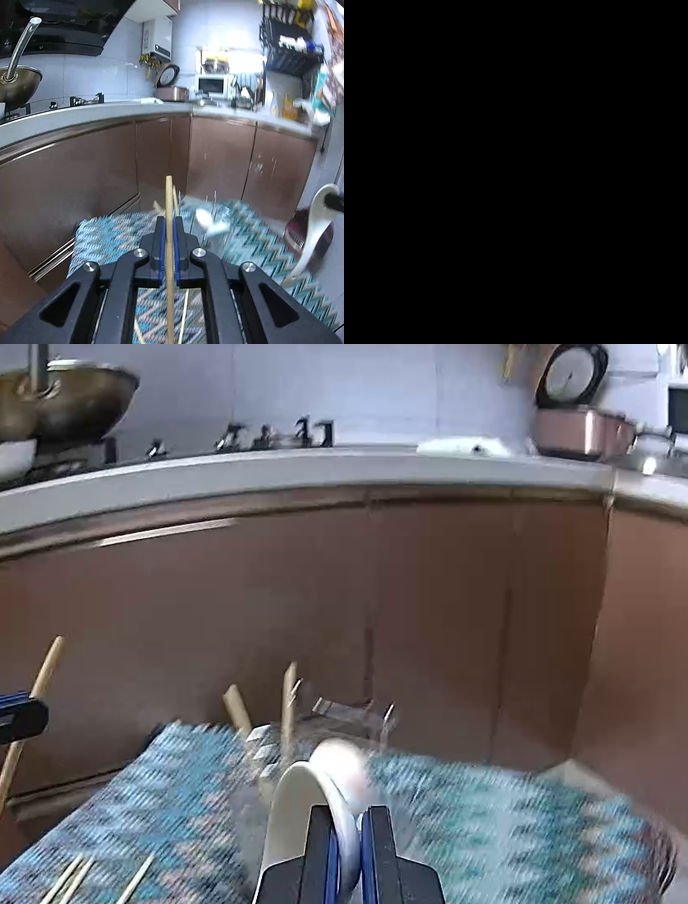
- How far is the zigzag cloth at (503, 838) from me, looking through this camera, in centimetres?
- 43.7 cm.
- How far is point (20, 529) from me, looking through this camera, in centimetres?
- 48.8 cm.
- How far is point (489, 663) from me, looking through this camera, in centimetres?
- 92.1 cm.
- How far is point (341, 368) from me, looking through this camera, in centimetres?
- 120.0 cm.
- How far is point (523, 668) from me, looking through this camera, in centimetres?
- 97.4 cm.
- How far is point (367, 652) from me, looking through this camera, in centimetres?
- 77.7 cm.
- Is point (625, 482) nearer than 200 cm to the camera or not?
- Yes.
